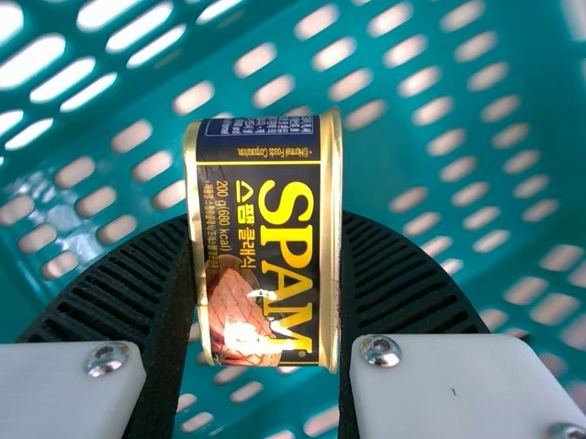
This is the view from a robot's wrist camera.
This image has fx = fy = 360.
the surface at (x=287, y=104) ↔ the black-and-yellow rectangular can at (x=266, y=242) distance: 10 centimetres.
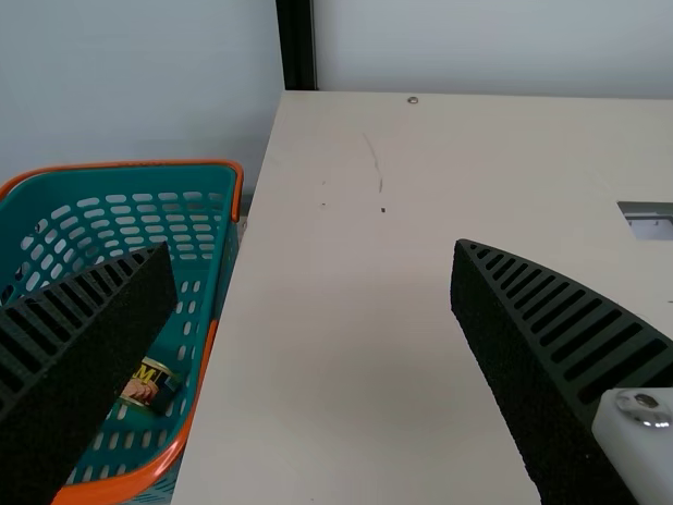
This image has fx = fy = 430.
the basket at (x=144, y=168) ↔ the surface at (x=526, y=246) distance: 45 centimetres.
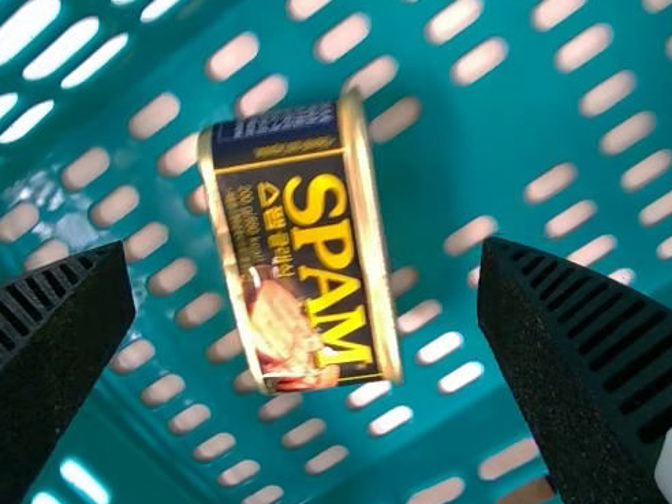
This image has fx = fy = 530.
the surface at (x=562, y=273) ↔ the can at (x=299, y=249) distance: 8 centimetres.
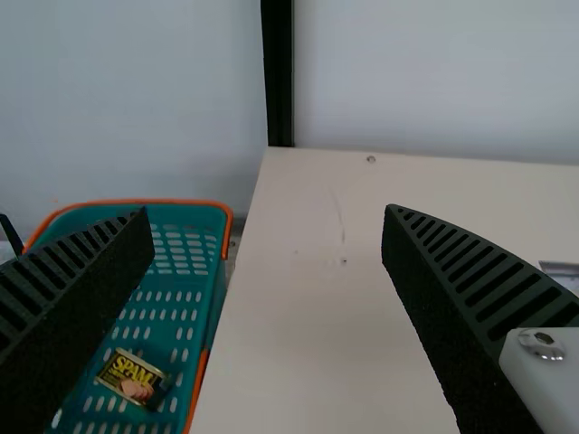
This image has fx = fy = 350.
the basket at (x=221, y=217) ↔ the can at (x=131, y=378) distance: 26 centimetres.
